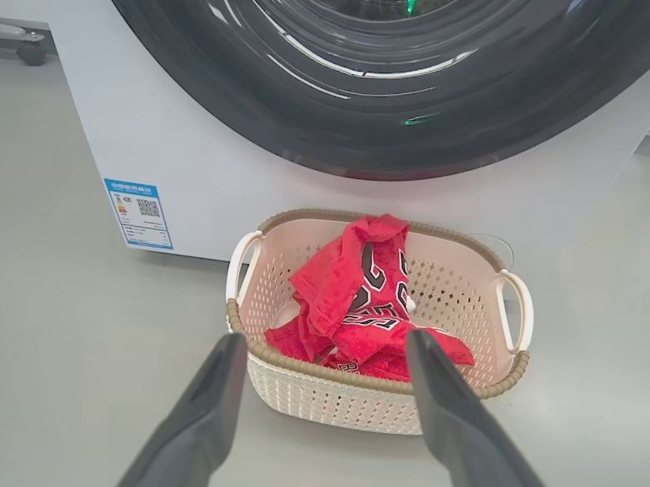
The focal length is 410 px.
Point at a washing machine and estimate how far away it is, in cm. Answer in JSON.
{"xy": [437, 101], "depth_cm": 34.8}
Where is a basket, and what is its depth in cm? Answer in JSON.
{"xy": [458, 274], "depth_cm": 44.1}
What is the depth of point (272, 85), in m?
0.36
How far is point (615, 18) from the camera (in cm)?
28.7
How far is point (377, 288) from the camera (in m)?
0.39
